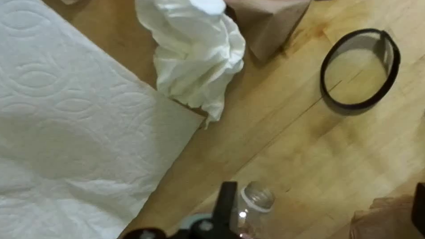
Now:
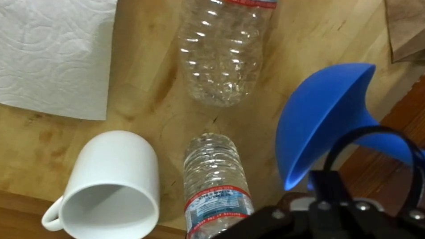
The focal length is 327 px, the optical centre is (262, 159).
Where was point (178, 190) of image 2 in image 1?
out of view
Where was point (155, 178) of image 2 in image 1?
out of view
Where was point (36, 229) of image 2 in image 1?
out of view
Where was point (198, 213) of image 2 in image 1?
out of view
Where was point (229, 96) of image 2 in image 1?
out of view
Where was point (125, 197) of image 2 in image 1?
out of view
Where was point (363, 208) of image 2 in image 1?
on the gripper
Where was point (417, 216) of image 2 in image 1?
on the gripper
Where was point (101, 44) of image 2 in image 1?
out of view
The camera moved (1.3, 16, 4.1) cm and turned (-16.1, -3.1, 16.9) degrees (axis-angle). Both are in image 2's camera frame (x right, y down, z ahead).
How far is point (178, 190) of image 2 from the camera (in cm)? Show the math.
Same point in image 1: out of view, so can't triangulate
Estimated depth ≈ 42.3 cm
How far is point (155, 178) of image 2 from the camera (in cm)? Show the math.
Same point in image 1: out of view, so can't triangulate
Estimated depth ≈ 33.0 cm
